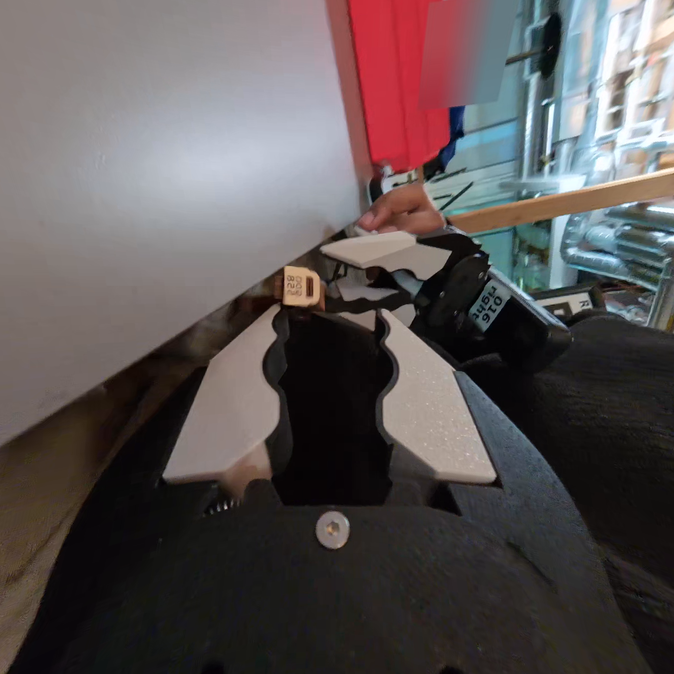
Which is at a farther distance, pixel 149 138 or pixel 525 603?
pixel 149 138

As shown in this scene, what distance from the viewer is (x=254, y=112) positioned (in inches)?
4.44

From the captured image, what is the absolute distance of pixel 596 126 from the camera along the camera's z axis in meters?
3.289

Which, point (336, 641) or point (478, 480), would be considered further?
point (478, 480)

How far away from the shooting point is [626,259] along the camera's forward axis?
9.453 ft

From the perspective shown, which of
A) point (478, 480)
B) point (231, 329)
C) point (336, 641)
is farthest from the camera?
point (231, 329)

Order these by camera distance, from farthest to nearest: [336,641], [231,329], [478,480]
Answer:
[231,329] → [478,480] → [336,641]

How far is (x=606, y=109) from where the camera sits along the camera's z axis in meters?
3.215

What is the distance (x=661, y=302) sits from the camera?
7.003 feet

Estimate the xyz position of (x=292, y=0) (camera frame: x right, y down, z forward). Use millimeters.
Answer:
(-26, -196, 165)

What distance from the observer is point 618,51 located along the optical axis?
3083 millimetres

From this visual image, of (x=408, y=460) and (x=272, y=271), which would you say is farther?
(x=272, y=271)

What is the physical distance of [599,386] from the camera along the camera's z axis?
22.4 cm

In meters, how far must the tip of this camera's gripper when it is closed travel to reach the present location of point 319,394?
0.050

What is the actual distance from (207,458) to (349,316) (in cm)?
14.6

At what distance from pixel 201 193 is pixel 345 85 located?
0.301 m

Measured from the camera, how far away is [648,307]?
8.747ft

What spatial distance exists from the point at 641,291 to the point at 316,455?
4267 mm

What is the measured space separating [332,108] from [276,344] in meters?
0.227

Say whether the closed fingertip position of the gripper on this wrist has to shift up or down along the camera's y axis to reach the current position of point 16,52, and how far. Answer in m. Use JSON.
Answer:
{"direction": "up", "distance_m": 0.031}

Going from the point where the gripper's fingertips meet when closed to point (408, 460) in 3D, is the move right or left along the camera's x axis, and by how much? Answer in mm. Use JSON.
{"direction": "right", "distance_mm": 17}

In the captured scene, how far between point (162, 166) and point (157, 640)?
91mm

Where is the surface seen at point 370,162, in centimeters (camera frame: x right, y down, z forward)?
(4.7, -24.5, 39.7)

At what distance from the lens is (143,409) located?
2.90 inches

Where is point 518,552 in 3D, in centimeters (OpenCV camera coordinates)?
(3.2, 3.8, 5.0)

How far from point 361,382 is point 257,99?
0.415ft

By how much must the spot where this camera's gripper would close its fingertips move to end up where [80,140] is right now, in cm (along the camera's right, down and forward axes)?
(-4.8, -2.2, -10.0)
